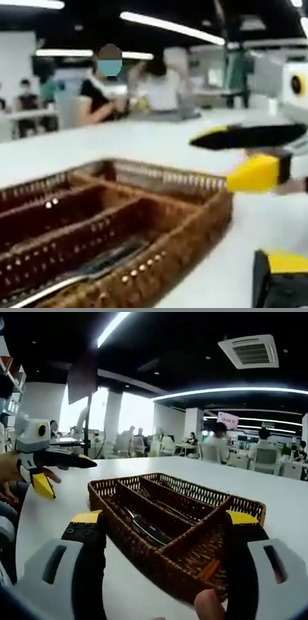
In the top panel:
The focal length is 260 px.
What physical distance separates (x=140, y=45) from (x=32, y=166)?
4411 mm

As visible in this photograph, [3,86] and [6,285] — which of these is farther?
[3,86]

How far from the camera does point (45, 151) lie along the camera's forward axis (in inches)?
31.21

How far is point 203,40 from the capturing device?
458.3 cm

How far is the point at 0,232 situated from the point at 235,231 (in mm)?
277

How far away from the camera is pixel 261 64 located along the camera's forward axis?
441.4 centimetres

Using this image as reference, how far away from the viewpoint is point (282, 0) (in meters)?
3.577

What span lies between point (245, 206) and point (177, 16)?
14.988 feet

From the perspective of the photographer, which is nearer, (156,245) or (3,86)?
(156,245)

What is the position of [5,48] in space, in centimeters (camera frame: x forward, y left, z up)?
(335.8, 221.8, 166.0)

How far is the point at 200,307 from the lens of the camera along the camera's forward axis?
0.632 feet

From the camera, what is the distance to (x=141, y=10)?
12.806 ft

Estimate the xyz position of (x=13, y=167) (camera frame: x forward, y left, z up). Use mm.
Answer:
(614, 362, -39)

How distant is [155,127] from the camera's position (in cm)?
114.7

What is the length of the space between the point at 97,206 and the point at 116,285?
20.0cm

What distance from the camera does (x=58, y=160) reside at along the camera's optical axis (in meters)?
0.675

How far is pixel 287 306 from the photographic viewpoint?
7.2 cm

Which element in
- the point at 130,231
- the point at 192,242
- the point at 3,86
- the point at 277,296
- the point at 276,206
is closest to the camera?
the point at 277,296

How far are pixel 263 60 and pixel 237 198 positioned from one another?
4.761 m

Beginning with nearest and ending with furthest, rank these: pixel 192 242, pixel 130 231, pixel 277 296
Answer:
1. pixel 277 296
2. pixel 192 242
3. pixel 130 231

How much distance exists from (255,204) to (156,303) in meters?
0.235

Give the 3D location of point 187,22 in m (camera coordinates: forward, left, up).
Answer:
(4.310, -0.706, 2.328)

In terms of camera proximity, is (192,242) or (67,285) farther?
(192,242)
